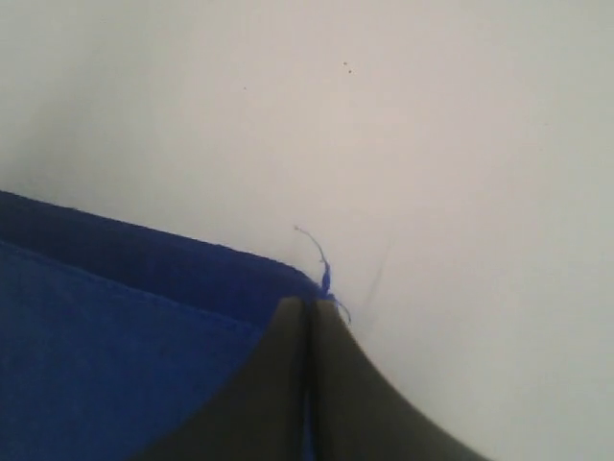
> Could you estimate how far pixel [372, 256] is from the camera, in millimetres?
236 mm
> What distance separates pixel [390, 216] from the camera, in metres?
0.241 m
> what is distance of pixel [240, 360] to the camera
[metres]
0.227 m
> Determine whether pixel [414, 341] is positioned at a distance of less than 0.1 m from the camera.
No
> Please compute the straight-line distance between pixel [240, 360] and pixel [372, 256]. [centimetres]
8.1 cm
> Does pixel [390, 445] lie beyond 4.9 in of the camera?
No
